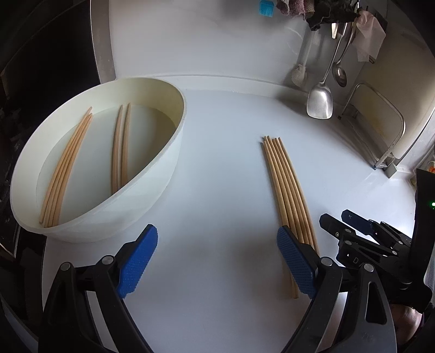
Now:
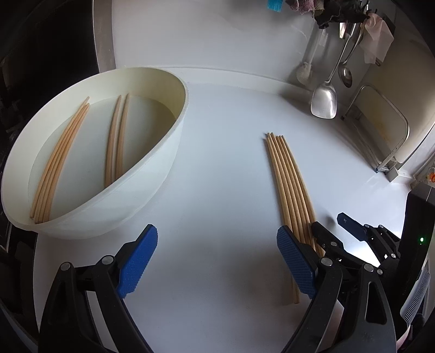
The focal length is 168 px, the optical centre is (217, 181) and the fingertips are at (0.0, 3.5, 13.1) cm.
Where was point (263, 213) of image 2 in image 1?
[261, 214]
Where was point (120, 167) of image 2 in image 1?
[126, 173]
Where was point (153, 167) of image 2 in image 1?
[156, 173]
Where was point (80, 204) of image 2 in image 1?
[89, 210]
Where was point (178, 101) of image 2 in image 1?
[177, 109]
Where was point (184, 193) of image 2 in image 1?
[185, 197]
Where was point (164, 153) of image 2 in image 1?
[166, 159]
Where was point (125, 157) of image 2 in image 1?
[130, 164]
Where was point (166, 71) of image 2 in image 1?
[164, 80]
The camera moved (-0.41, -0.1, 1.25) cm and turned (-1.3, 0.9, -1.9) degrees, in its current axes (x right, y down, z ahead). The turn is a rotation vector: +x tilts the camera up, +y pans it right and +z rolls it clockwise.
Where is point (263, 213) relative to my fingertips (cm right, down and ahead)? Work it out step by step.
In image 1: (261, 214)
Lens distortion: small
With the camera's turn undone = (261, 214) rotated by (1.3, -0.9, 1.9) degrees = (257, 211)
Shift in x = 257 - 263 = -6 px, too small to triangulate
Estimated depth ≈ 18.9 cm
Right of the camera ≈ 5.4 cm
Down from the camera ≈ 3.7 cm
From the fingertips = (right, down, depth) - fingertips = (5.4, 3.7, 18.9) - (0.0, 3.5, 13.1) = (5.4, 0.2, 5.8) cm
Would closing now pinch that exact spot? no
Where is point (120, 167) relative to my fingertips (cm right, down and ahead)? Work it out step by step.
In image 1: (126, 173)
Lens distortion: too large to triangulate
Estimated depth ≈ 16.2 cm
Right of the camera ≈ -10.6 cm
Down from the camera ≈ -1.6 cm
From the fingertips = (right, down, depth) - fingertips = (-10.6, -1.6, 16.2) - (0.0, 3.5, 13.1) = (-10.6, -5.1, 3.1) cm
Would closing now pinch that exact spot? no
